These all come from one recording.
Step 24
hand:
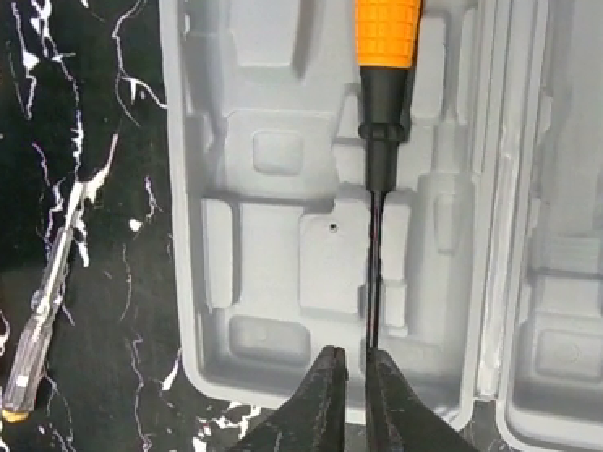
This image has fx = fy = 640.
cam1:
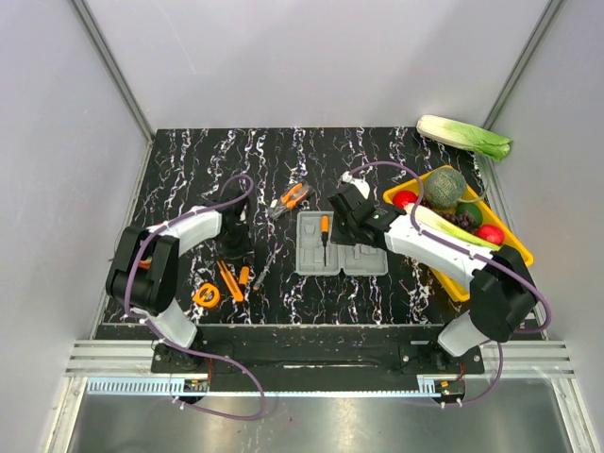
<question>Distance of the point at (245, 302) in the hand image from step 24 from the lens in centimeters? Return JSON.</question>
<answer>{"result_cm": 26.5}</answer>
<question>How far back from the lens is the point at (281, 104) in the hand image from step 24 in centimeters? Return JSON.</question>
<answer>{"result_cm": 24.2}</answer>
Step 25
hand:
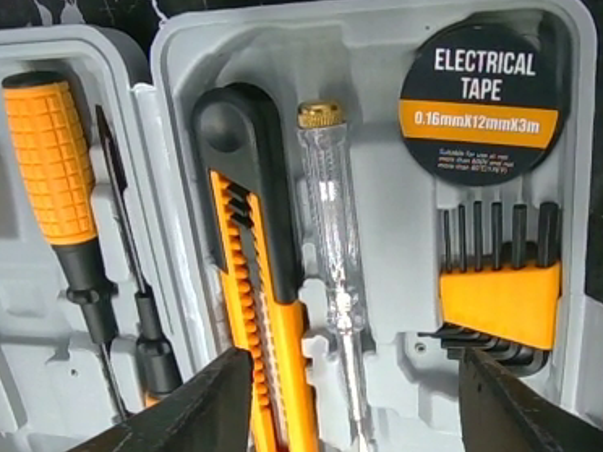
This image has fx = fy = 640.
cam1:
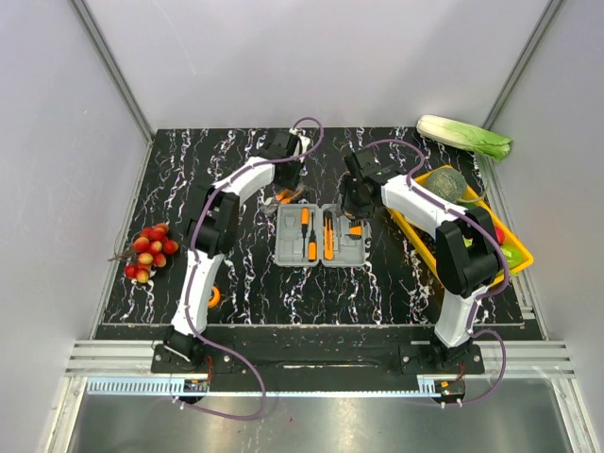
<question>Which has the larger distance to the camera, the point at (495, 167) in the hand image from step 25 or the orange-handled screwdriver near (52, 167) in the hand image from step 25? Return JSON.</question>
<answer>{"result": "orange-handled screwdriver near (52, 167) in the hand image from step 25"}</answer>
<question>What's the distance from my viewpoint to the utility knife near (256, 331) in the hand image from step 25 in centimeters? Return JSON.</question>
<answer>{"result_cm": 22.1}</answer>
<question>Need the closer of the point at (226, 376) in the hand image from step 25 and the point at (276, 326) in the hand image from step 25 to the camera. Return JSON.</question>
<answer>{"result": "point at (226, 376) in the hand image from step 25"}</answer>
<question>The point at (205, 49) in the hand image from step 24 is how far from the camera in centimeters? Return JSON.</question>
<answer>{"result_cm": 24.8}</answer>
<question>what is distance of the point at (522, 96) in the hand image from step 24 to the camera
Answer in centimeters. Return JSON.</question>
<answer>{"result_cm": 19.9}</answer>
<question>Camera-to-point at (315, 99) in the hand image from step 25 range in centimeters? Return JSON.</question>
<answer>{"result_cm": 19.0}</answer>
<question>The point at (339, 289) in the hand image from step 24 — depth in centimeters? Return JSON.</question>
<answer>{"result_cm": 23.7}</answer>
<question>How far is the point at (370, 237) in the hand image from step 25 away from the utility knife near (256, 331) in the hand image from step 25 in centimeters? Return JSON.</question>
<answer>{"result_cm": 5.7}</answer>
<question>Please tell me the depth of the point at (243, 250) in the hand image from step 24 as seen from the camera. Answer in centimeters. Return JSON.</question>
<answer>{"result_cm": 25.7}</answer>
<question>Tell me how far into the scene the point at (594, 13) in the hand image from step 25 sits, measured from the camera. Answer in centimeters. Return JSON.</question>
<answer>{"result_cm": 16.9}</answer>
